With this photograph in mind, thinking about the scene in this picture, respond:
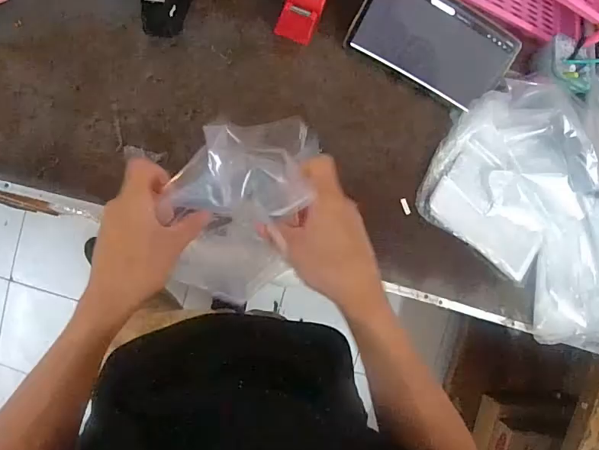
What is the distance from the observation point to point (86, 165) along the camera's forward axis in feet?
2.144

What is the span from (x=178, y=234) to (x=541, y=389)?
0.827 m

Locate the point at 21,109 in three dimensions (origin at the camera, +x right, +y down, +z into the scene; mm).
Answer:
(-438, -197, 647)

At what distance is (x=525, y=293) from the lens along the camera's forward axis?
770mm

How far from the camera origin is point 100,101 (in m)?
0.673

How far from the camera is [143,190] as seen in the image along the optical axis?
1.297 feet

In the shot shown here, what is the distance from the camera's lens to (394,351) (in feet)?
1.239

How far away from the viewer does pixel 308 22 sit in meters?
0.723

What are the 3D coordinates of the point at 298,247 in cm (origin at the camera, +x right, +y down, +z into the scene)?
(0.0, 1.9, 40.6)

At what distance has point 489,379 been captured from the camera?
1.017 metres

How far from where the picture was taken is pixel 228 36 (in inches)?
28.46

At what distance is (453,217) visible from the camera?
0.754 meters

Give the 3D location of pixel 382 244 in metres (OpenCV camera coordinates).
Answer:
(0.130, 0.030, 0.736)

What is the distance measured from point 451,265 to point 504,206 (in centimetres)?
14.0
